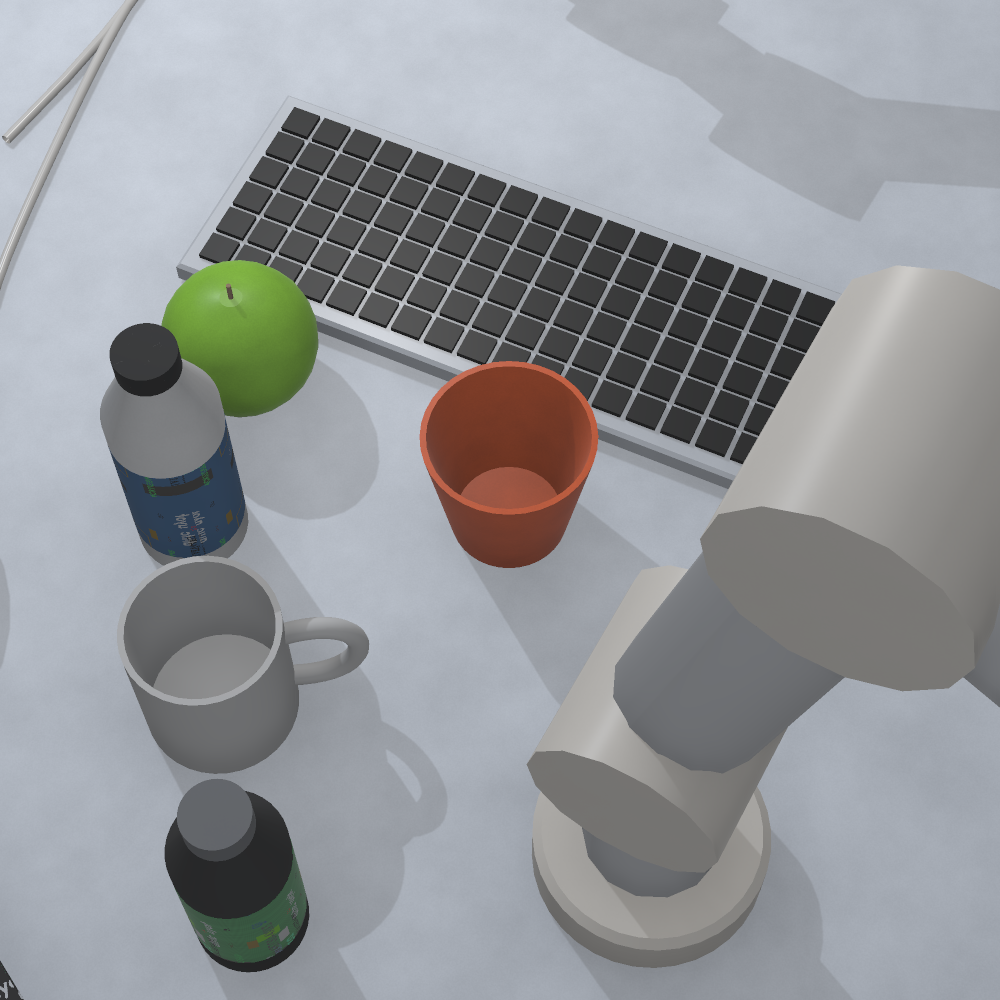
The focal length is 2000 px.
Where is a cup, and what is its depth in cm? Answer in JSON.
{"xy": [508, 458], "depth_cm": 101.4}
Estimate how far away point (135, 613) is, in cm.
90.5
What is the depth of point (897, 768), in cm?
94.3
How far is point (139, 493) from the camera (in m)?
0.932
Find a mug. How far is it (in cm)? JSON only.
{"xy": [213, 652], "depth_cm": 96.9}
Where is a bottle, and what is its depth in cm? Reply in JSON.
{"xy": [172, 449], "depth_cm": 89.7}
